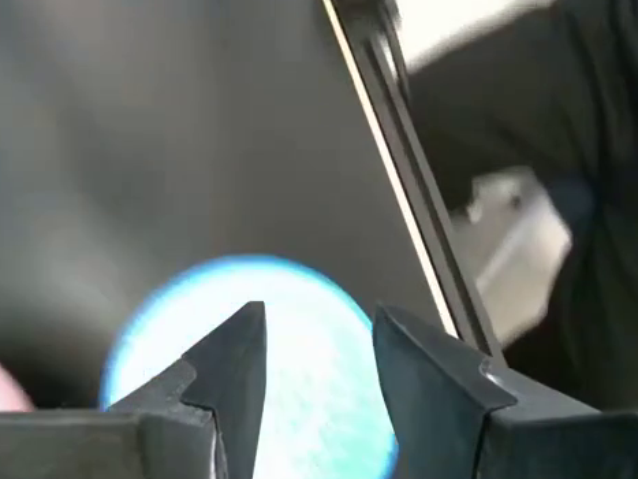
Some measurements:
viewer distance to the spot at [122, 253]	23.9 centimetres
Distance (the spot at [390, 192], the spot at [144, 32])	19.1 centimetres
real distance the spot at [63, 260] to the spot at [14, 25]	15.7 centimetres
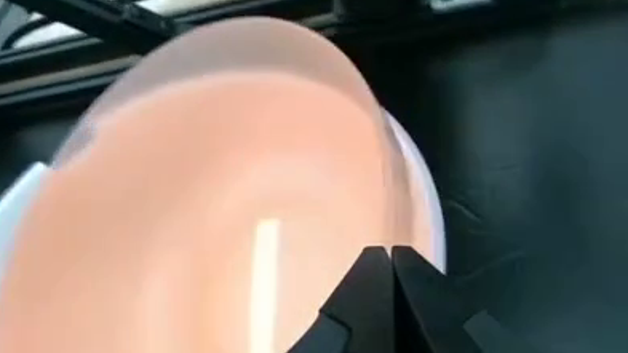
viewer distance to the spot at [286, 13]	39.6 centimetres
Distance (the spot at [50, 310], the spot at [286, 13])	27.6 centimetres
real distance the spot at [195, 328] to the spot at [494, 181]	16.3 centimetres
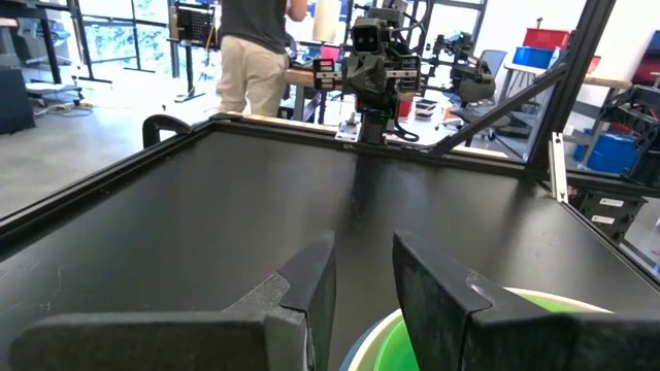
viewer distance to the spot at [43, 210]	36.6 centimetres
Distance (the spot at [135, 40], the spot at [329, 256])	376.4 centimetres
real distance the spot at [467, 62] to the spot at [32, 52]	311.4 centimetres
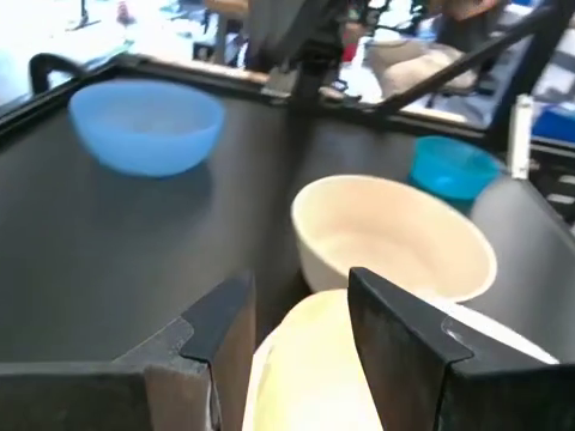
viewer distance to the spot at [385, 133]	71.4 centimetres
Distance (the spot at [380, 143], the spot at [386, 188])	30.1 centimetres
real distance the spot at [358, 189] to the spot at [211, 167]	19.0 centimetres
